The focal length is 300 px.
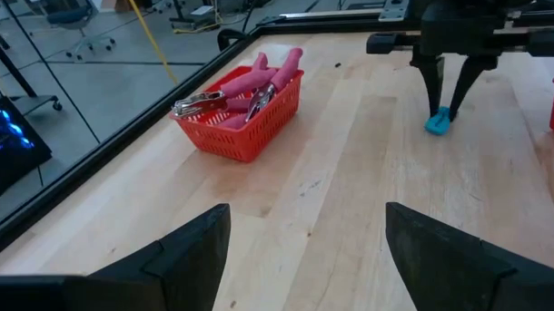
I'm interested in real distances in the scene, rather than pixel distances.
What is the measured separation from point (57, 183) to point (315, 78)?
15.66 inches

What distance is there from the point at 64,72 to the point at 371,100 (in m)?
4.418

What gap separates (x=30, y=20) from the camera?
4.483 metres

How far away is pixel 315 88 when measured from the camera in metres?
0.468

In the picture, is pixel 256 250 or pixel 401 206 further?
pixel 256 250

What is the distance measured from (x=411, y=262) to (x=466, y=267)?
0.023 meters

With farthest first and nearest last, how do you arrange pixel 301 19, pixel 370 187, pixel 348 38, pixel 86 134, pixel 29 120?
1. pixel 29 120
2. pixel 86 134
3. pixel 301 19
4. pixel 348 38
5. pixel 370 187

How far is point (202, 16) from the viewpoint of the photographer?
428.6 cm

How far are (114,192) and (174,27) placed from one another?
15.284ft

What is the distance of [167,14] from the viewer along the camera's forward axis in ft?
16.627

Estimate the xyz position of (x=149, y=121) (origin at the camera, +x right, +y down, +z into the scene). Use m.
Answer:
(-0.199, -0.054, 0.460)

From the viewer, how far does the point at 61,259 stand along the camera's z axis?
0.278 meters

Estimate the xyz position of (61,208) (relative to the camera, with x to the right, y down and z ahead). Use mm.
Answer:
(-251, 62, 338)

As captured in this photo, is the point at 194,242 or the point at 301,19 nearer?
the point at 194,242

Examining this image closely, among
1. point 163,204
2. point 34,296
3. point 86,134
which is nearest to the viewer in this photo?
point 34,296

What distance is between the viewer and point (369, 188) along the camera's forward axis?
11.32 inches

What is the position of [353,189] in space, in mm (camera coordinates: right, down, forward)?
(75, 34, 289)

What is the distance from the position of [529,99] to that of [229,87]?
368 millimetres

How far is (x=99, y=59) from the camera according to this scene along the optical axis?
153.01 inches

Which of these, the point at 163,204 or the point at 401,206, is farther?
the point at 163,204

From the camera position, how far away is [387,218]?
0.104 metres

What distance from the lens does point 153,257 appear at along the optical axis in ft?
0.215

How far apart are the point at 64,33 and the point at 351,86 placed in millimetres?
5805
